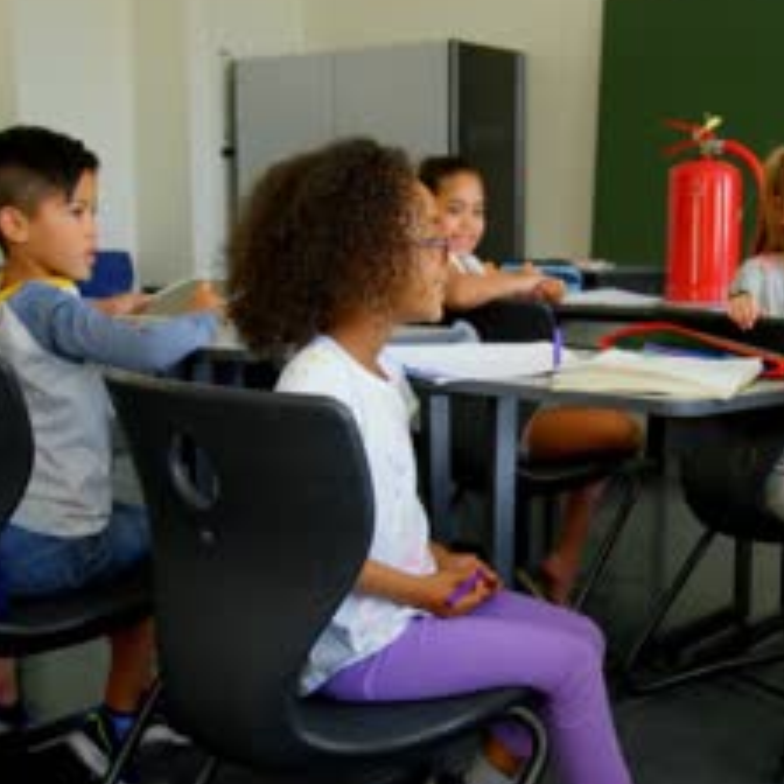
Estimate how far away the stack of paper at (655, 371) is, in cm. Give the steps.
Opposite edges: (559, 368), (754, 380)
Real size ≈ 23.1 cm
Size in the image = sqrt((754 - 559)^2 + (380 - 368)^2) = 195 px
Focal length ≈ 1280 px
Depth = focal length * real size / size in the image = 1280 * 23.1 / 195 = 151.6 cm
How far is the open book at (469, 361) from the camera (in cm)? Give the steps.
Opposite edges: (391, 361), (553, 357)
Real size ≈ 21.5 cm
Size in the image = sqrt((553 - 391)^2 + (361 - 357)^2) = 162 px
Depth = focal length * real size / size in the image = 1280 * 21.5 / 162 = 169.9 cm
